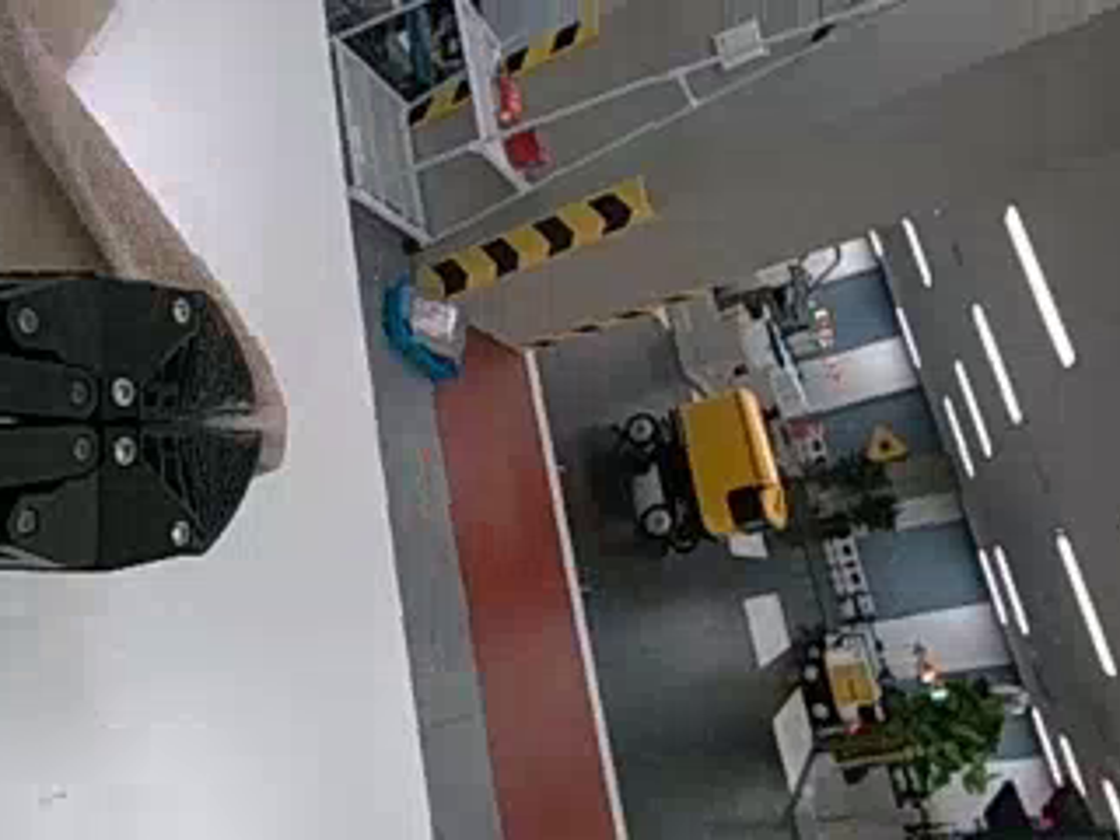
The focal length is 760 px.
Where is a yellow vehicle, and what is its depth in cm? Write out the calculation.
Location: (705, 481)
Edges: (685, 403), (719, 538)
Apparent size = √((719 − 685)² + (538 − 403)²) = 139 px
Actual size ≈ 75.1 cm
Depth = focal length × actual size / apparent size = 760 × 75.1 / 139 = 410.6 cm
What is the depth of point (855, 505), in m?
13.300
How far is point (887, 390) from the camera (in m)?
13.370
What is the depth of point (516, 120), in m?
2.205
